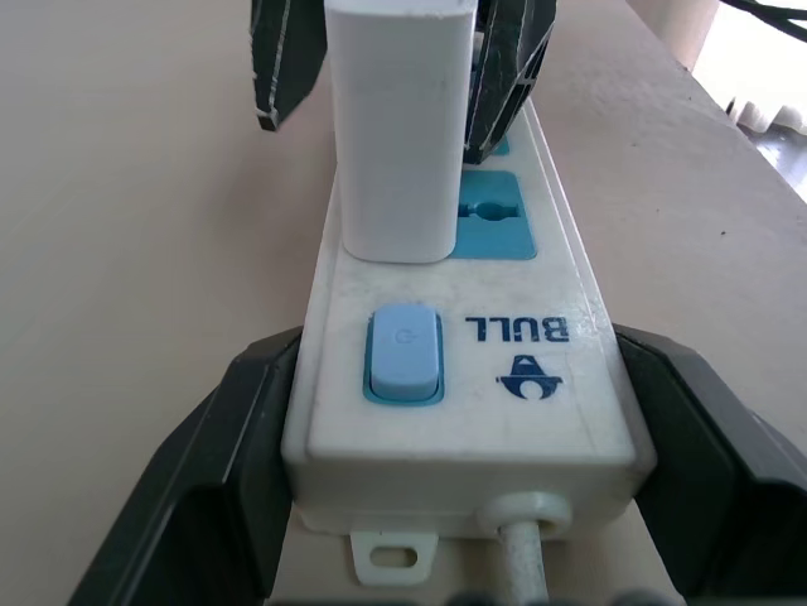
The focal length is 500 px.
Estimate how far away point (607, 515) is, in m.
0.08
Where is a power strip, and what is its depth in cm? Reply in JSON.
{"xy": [454, 365], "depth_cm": 8.5}
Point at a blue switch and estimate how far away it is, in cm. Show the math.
Pixel: (404, 356)
Edge pixels: (370, 353), (439, 353)
Apparent size = 439 - 370 = 69 px
Real size ~ 1.2 cm
Depth = focal length * real size / apparent size = 500 * 1.2 / 69 = 8.7 cm
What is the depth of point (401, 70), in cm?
7.7
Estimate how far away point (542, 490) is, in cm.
7.8
